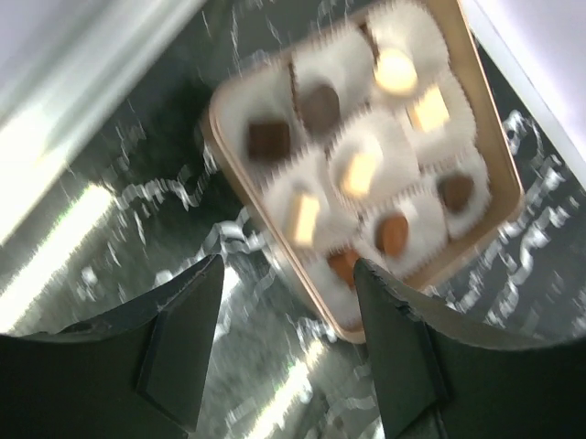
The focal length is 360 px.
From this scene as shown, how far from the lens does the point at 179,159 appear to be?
0.24 meters

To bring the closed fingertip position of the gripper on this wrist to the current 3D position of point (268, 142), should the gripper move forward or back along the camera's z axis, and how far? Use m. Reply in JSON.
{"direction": "forward", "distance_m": 0.083}

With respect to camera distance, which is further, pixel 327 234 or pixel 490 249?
pixel 490 249

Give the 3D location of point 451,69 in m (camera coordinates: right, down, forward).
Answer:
(0.119, -0.115, 0.266)

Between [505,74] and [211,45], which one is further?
[505,74]

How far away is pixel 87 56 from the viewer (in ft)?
0.71

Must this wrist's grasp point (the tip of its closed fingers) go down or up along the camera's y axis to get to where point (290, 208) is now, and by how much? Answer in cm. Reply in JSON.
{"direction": "up", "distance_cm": 2.9}

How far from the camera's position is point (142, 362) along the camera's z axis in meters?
0.07

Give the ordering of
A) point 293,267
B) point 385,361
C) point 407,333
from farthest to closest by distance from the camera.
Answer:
1. point 293,267
2. point 385,361
3. point 407,333

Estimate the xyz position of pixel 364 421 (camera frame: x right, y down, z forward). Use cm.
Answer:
(6.5, 18.2, 32.5)

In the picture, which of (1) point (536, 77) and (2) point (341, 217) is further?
(1) point (536, 77)

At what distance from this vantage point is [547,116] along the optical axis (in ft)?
1.15

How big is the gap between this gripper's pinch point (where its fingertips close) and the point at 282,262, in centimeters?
12.7

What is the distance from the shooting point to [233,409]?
27.9cm

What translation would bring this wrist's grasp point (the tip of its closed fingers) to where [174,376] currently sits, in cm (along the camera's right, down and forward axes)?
(-2.9, 2.1, -5.7)

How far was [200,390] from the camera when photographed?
0.12 meters

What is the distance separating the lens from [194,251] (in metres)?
0.25

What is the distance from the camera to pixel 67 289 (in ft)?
0.75

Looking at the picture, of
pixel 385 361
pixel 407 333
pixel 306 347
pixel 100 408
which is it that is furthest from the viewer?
pixel 306 347

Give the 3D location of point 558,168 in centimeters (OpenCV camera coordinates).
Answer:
(27.4, -5.6, 36.7)

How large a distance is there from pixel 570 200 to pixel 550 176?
44 millimetres

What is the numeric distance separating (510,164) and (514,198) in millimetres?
27

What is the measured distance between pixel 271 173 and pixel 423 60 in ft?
0.47

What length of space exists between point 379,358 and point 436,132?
0.22 meters

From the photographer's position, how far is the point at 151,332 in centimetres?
7.7

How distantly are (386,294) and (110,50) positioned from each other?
22.3 cm

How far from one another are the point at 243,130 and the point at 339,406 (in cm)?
24.8
